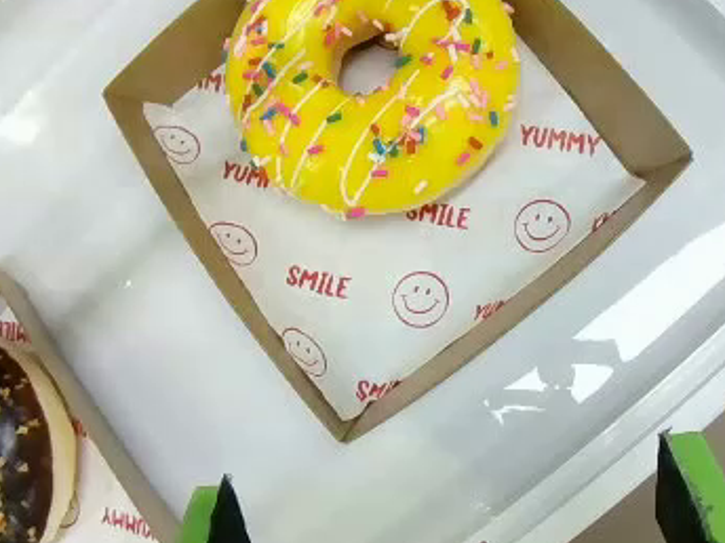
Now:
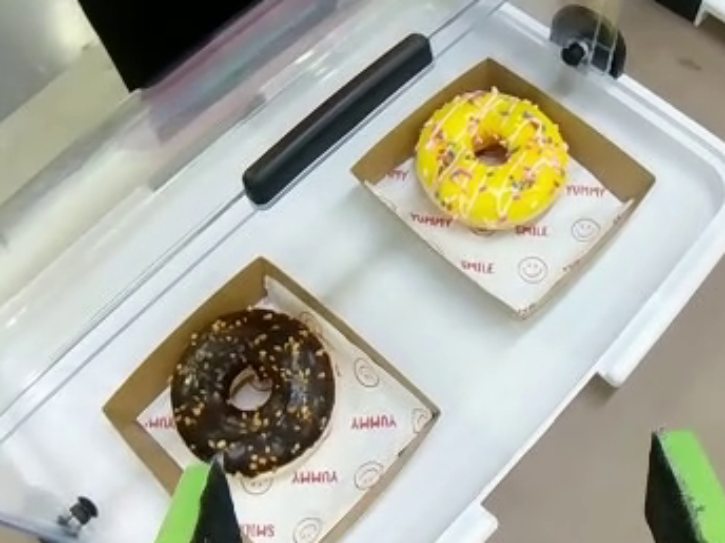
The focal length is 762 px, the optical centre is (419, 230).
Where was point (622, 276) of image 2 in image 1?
[595, 335]
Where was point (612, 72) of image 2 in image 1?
out of view
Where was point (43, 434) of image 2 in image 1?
out of view
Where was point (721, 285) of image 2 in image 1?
out of view
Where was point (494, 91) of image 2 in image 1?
out of view
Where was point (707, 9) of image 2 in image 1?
out of view
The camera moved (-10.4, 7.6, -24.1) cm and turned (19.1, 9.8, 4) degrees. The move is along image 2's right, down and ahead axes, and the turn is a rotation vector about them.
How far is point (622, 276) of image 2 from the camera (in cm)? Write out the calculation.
In image 1: (595, 335)
Lens distortion: small
Without the rotation = (595, 335) rotated by (-19.1, -9.8, -4) degrees = (489, 601)
Disparity in y = 601 - 276 = 325 px
Pixels from centre = 601 - 230 = 371 px
Depth = (focal length * move down - pixels from centre * move ahead) / disparity = (762 * 7.6 - 371 * (-24.1)) / 325 = (5791.2 - (-8941.1)) / 325 = 14732.3 / 325 = 45.3 cm
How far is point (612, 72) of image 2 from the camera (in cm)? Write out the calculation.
In image 1: out of view, so can't triangulate
Depth ~ 48.9 cm
